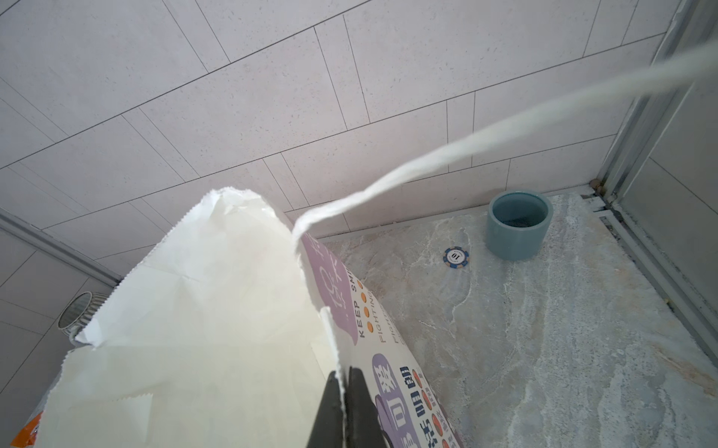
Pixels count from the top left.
Could you estimate how far point (642, 421) is from the camera? Use inches.

10.0 inches

Less than 7 inches between the lens and point (261, 146)? Answer yes or no.

No

Is the gap between the camera and point (543, 59) smaller than 30 inches? Answer yes or no.

Yes

the depth at point (284, 144)? Use inches.

16.7 inches

